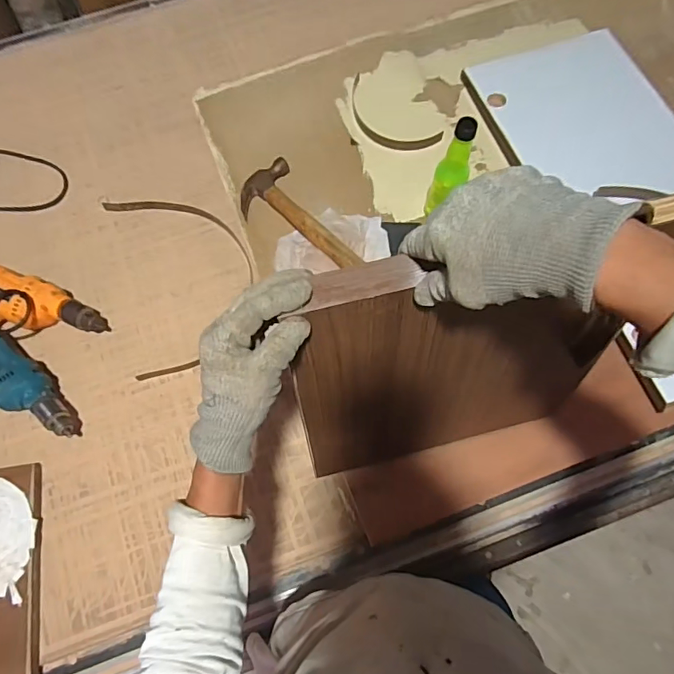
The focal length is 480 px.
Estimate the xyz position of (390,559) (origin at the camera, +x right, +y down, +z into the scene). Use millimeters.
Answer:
(79, 334, 669)

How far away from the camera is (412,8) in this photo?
1.16 meters

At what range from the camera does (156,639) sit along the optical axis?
34.9cm

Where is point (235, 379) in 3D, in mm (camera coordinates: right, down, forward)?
(-82, 37, 374)

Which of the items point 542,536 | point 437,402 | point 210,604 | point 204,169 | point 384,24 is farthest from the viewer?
point 384,24

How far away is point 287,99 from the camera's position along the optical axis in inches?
40.31

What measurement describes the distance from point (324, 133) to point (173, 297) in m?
0.44

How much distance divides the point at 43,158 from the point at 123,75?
24.8cm

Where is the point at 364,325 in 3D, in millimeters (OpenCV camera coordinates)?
(24, -6, 436)

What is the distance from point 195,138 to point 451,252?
80.3cm

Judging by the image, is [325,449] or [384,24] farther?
[384,24]

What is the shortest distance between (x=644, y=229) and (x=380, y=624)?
1.167 feet

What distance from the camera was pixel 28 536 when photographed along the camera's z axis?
64.9 cm

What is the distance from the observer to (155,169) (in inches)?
37.71

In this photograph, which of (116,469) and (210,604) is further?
(116,469)

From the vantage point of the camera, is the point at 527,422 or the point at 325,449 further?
the point at 527,422

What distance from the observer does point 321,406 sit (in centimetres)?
52.4

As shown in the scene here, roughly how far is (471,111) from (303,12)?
17.74 inches

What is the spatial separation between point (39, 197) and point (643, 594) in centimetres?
169.1

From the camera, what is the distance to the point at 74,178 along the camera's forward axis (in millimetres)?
945

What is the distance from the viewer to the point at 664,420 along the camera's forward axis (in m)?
0.74

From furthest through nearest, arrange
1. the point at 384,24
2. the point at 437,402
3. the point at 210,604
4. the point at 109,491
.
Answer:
the point at 384,24, the point at 109,491, the point at 437,402, the point at 210,604

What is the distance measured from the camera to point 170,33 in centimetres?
110.0
